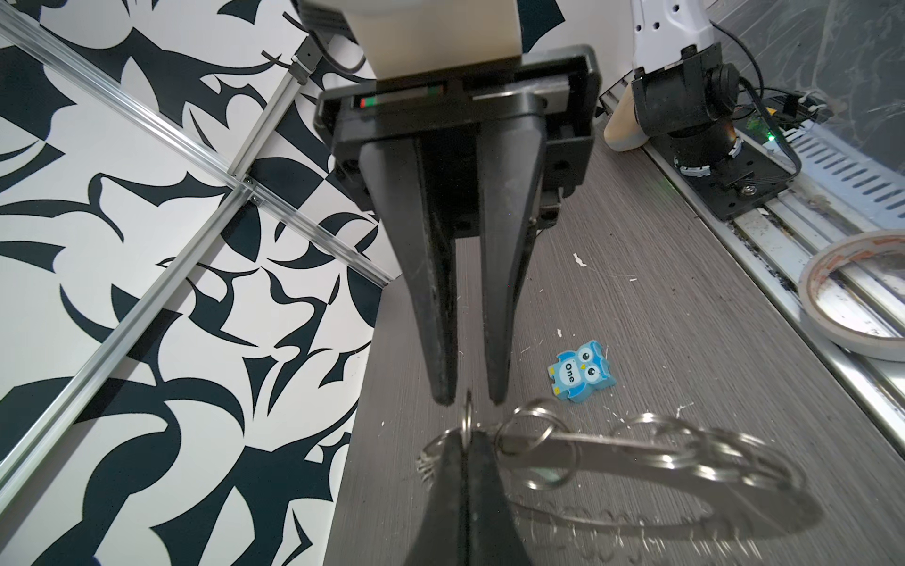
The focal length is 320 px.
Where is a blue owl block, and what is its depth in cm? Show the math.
Position in the image: (580, 371)
Endpoints: (552, 385), (607, 362)
Size in the image = √((607 − 552)² + (385 − 362)²) = 60 px
True size ≈ 6.9 cm
Depth = focal length × true size ÷ size in the image = 320 × 6.9 ÷ 60 = 36.8 cm
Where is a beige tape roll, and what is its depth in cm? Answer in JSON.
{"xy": [832, 336], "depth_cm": 24.7}
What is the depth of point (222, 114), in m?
0.669
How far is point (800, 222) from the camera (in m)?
0.311
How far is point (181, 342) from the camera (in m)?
0.551
